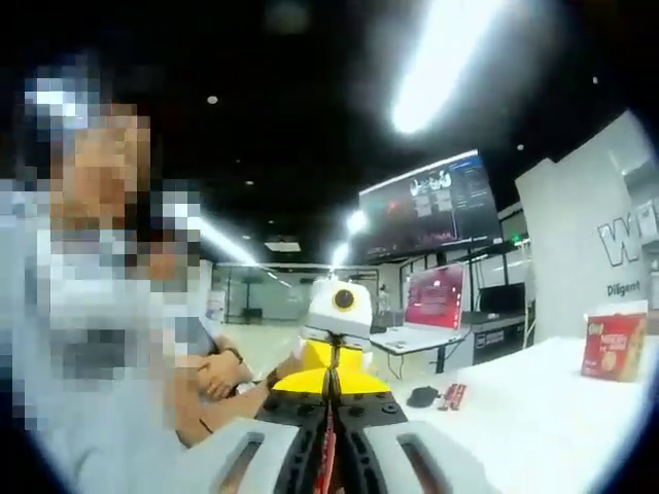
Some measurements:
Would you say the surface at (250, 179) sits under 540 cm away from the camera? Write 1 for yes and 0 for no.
1
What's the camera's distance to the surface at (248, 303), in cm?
I'd estimate 478.7 cm.
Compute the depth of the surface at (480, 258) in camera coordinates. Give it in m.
3.735 m, roughly.
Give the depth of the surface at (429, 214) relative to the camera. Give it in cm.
Around 73.9 cm.
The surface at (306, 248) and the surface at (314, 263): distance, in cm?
My estimate is 41.7 cm.
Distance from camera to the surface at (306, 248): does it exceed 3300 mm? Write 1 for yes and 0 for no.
1
